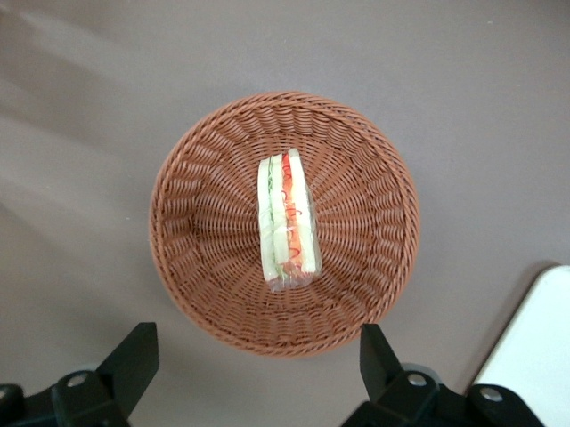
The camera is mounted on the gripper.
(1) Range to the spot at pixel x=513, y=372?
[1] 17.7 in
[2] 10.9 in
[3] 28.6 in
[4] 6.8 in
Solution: [1]
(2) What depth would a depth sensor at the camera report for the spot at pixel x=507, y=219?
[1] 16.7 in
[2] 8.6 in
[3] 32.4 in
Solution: [1]
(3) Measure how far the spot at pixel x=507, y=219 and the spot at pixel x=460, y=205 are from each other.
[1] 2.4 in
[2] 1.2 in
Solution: [1]
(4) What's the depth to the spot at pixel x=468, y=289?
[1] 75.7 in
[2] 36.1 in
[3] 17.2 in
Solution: [3]
